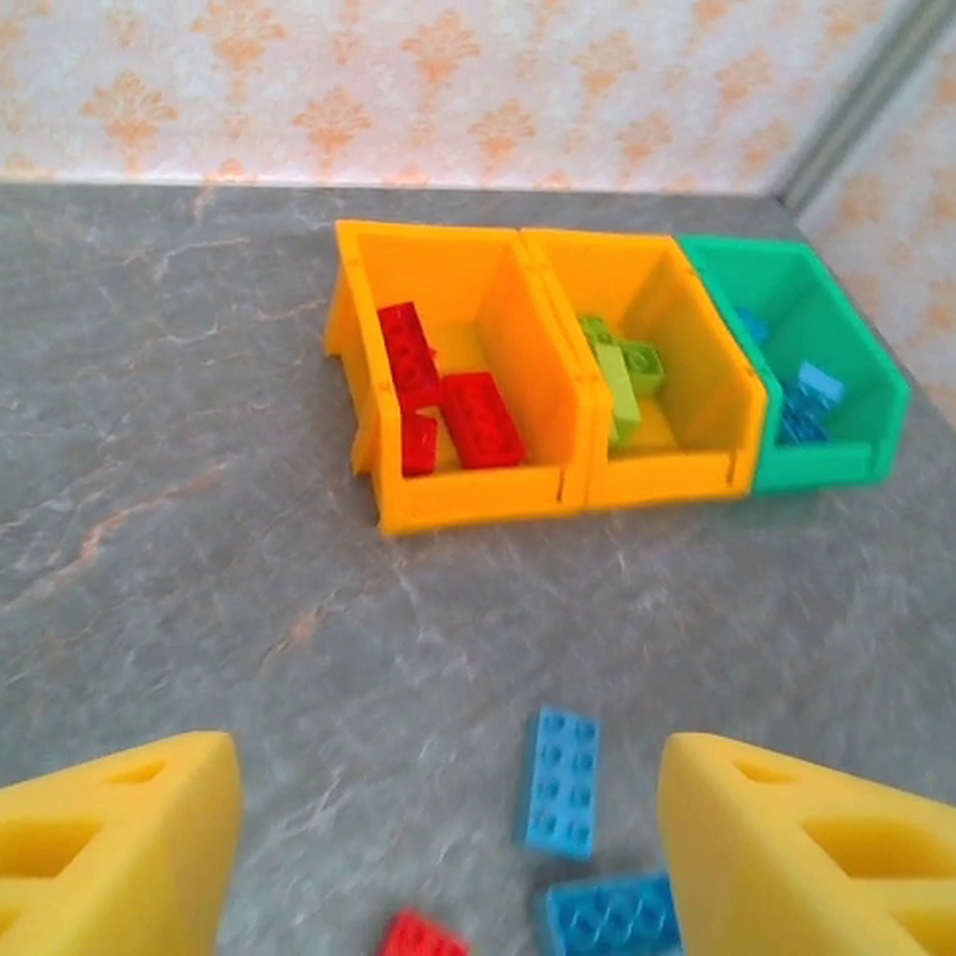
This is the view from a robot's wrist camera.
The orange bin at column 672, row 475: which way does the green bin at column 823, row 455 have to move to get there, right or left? left
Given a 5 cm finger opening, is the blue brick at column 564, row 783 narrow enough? yes
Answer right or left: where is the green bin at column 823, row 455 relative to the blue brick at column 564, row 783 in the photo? right
